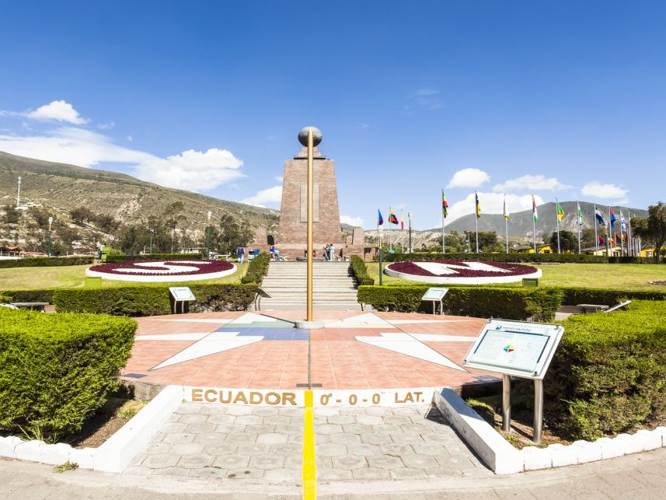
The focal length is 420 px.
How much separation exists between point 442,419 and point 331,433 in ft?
4.76

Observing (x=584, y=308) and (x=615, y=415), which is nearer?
(x=615, y=415)

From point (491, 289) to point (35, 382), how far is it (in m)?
13.6

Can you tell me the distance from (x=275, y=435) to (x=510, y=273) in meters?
20.8

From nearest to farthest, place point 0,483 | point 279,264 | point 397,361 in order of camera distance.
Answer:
point 0,483 < point 397,361 < point 279,264

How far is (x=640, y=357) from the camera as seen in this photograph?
4678mm

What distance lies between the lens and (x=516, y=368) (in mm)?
4451

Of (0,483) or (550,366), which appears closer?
(0,483)

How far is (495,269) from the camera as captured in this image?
25.6m

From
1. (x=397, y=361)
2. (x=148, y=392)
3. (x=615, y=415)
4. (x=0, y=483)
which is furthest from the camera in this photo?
(x=397, y=361)

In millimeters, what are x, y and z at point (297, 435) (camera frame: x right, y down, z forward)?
(-405, 2058, 4687)

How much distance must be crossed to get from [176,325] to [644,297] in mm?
15685

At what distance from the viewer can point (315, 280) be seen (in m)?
22.6

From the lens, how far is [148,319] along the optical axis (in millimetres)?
13773

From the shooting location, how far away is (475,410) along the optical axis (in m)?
5.62

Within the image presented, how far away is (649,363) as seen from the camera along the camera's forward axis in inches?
183

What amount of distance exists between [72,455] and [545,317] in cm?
1380

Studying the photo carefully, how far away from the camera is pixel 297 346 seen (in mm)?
8944

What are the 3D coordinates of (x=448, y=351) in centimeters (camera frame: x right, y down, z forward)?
(233, 206, 872)

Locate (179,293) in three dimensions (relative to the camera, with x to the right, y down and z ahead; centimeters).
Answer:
(-539, 153, 1456)

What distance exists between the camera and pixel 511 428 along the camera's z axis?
4.97 meters

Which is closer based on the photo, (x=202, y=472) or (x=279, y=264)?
(x=202, y=472)

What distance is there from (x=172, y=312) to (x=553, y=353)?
13.8m
